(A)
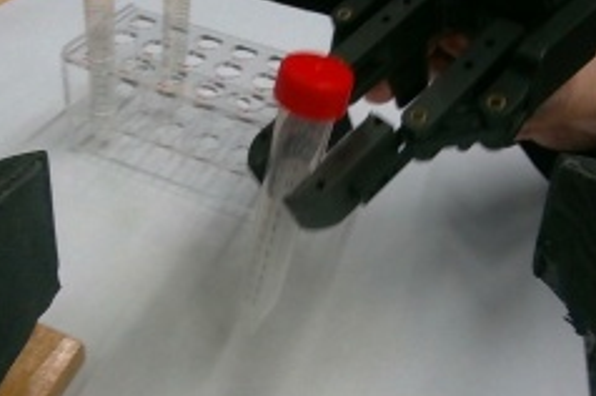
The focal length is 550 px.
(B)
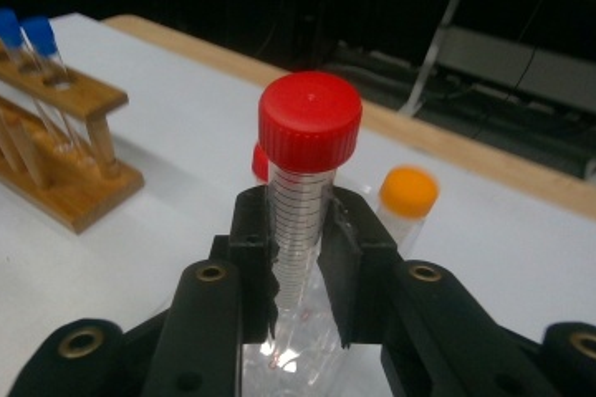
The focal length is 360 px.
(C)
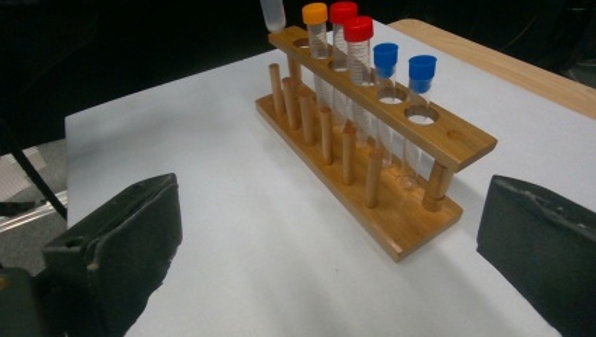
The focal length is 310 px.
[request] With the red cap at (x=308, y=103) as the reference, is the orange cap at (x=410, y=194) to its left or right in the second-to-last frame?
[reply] Right.
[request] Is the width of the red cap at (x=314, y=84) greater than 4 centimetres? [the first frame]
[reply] No.
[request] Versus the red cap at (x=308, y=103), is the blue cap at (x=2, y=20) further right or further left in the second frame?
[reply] Left.
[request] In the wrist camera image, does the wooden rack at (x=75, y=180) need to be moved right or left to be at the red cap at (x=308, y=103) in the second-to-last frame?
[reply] Right.
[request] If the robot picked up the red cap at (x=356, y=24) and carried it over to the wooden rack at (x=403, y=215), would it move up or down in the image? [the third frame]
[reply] Down.
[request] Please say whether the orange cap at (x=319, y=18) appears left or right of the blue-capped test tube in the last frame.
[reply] Left.
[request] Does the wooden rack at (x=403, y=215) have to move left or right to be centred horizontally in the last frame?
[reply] Left.
